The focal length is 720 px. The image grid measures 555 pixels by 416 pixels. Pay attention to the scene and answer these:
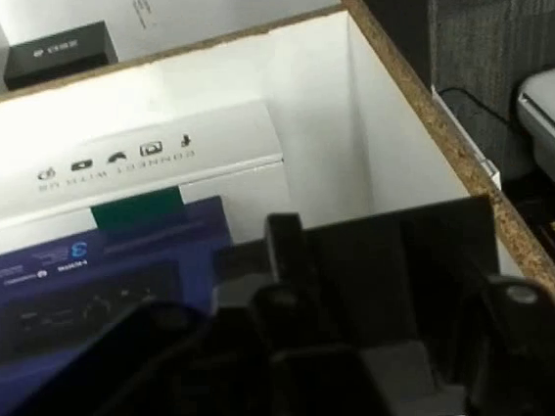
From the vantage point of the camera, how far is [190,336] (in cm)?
11.4

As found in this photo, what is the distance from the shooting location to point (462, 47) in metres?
1.230

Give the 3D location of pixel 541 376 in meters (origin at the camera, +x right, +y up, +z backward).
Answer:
(0.036, -0.023, -0.098)

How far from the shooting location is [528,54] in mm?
1265

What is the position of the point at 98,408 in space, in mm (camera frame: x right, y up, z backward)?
(-25, -28, -96)

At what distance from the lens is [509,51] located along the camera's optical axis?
49.42 inches

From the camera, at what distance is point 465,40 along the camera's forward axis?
4.017 ft

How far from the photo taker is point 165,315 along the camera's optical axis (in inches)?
4.67

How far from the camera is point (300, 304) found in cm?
12.1

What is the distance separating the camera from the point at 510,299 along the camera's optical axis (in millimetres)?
123

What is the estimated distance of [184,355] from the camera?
0.111m
